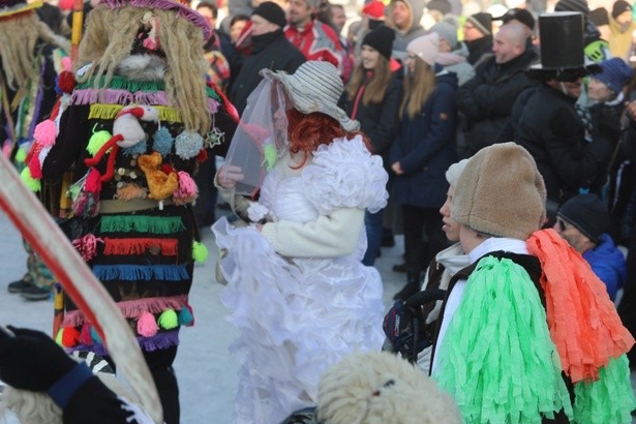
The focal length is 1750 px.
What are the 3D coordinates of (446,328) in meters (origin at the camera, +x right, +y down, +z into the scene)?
(0.39, 0.36, 5.38)

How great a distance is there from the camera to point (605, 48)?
14397 millimetres

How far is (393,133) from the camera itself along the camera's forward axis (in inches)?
543

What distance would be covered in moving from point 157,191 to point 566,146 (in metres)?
4.02

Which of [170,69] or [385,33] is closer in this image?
[170,69]

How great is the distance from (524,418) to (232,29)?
46.7 feet

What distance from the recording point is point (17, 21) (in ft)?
38.8

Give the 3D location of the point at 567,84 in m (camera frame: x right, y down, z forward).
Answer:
(1.55, -0.80, 10.90)

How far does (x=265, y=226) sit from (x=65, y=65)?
4.58 metres

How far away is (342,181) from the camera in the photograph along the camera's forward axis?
7.20 metres

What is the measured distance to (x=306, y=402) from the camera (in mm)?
6909

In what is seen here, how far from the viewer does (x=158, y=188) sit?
7.44 m

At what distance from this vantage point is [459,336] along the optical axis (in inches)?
204

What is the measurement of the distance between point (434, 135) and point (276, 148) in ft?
19.0

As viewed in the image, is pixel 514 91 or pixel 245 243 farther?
pixel 514 91

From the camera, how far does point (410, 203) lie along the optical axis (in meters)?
13.4

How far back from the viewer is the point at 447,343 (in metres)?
5.25

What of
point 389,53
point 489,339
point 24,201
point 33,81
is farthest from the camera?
point 389,53

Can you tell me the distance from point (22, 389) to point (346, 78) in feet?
48.1

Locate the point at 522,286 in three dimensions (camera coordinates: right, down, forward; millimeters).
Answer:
(614, 225, 5244)

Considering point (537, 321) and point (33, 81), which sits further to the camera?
point (33, 81)

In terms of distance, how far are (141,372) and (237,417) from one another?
15.1 feet

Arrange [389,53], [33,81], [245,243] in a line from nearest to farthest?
[245,243] → [33,81] → [389,53]
